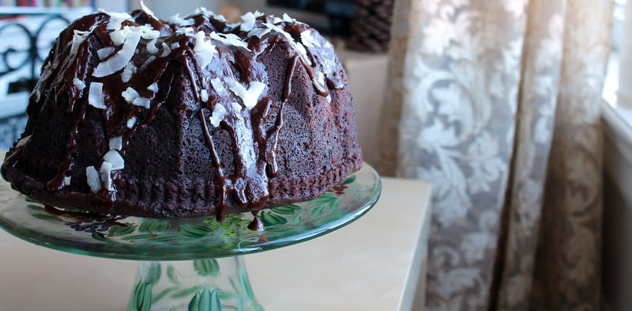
Estimate the actual length of the white coconut flake on cake @ (118, 57). Reply in plain English.

About 3.9 cm, I think.

Is the white coconut flake on cake @ (118, 57)'s width under 2.4 cm? (yes/no)

yes

